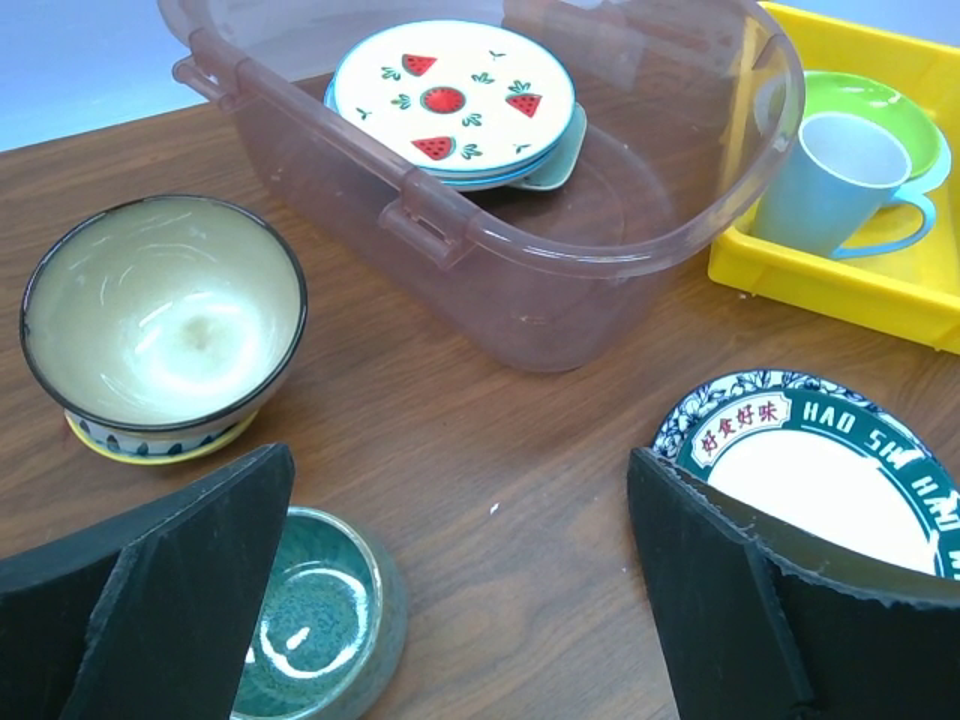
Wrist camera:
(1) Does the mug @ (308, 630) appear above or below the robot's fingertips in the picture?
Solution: In the picture, the mug @ (308, 630) is below the robot's fingertips.
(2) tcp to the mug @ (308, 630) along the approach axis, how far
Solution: Looks like 2.4 cm.
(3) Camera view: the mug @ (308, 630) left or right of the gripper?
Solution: Left, I think.
